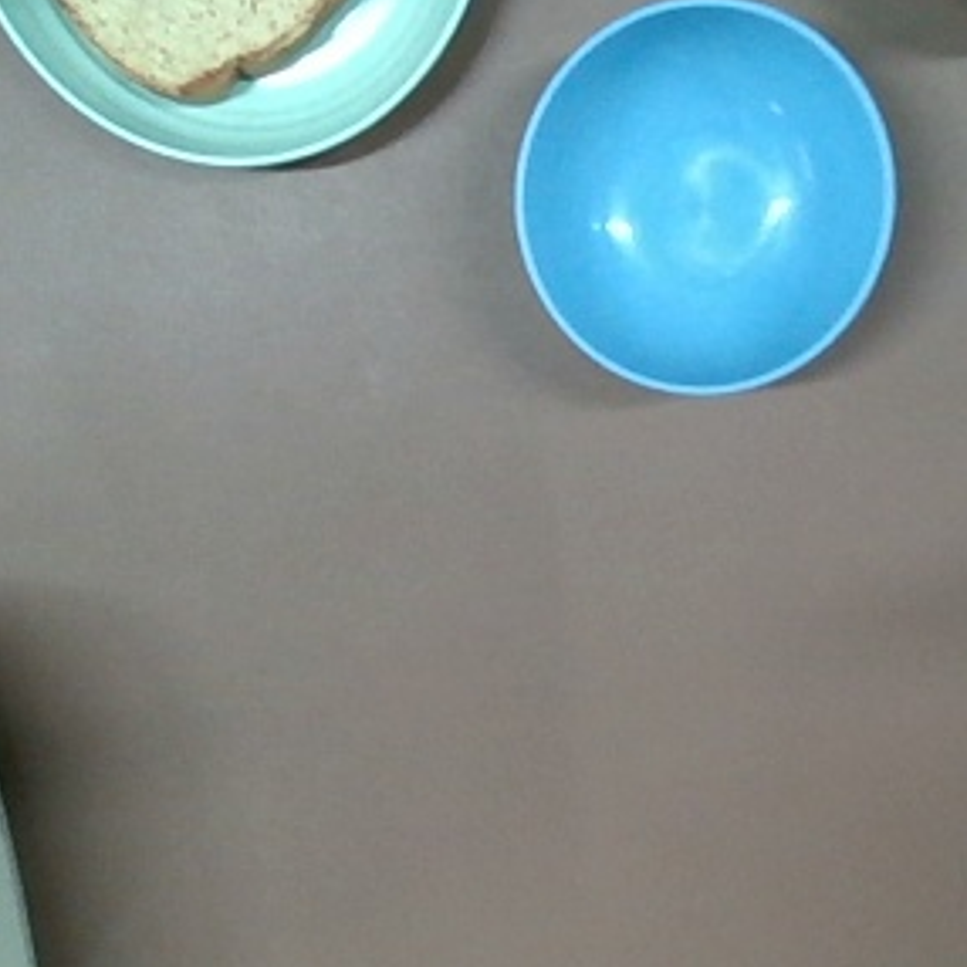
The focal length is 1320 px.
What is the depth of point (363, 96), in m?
0.499
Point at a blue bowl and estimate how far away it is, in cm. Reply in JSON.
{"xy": [708, 153], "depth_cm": 49.7}
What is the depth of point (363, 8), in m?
0.496
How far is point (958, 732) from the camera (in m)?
0.574
